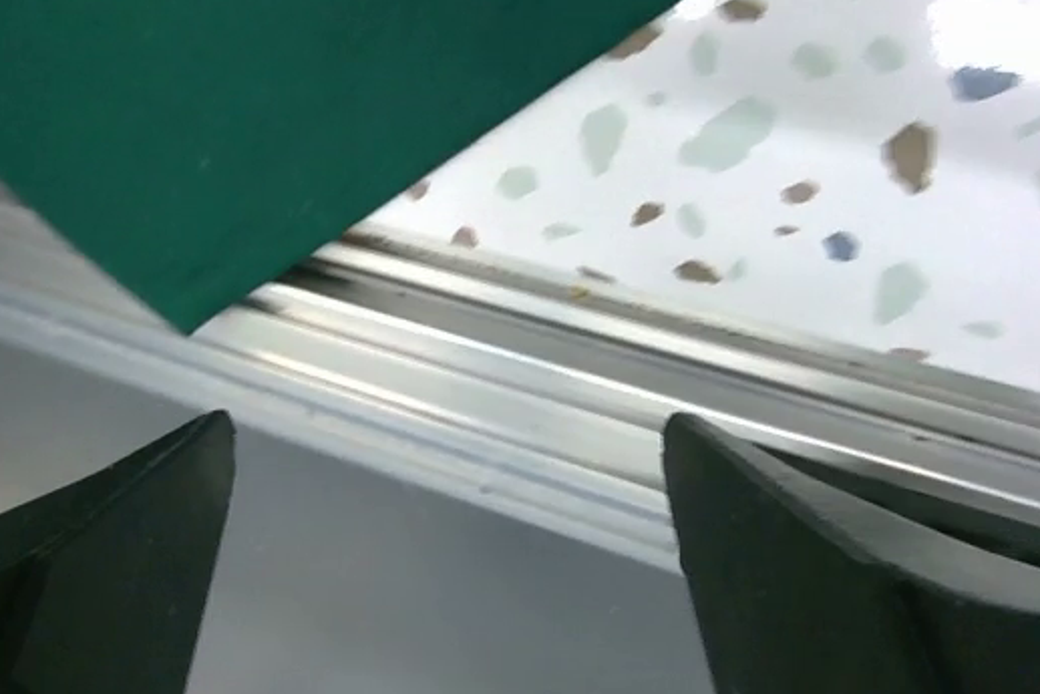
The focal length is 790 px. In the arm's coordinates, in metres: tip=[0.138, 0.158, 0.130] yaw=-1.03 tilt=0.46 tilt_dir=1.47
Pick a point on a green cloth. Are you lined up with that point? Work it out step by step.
Green cloth: at (208, 47)
Where the gripper would land: (598, 180)
Offset right in the picture ≈ -0.137 m
Offset up in the picture ≈ 0.027 m
Picture right, in the arm's axes = (cos(yaw), sin(yaw)) = (cos(-1.03), sin(-1.03)) = (0.515, -0.857)
Picture up, in the arm's axes = (-sin(yaw), cos(yaw)) = (0.857, 0.515)
Move = offset right × picture right + offset up × picture up = -0.137 × (0.515, -0.857) + 0.027 × (0.857, 0.515) = (-0.047, 0.131) m
Goal = tip + move = (0.138, 0.158) + (-0.047, 0.131) = (0.091, 0.289) m
Length of the move = √((-0.047)² + 0.131²) = 0.139 m
Lined up (within 0.02 m)? 0.139 ≥ 0.02, so no
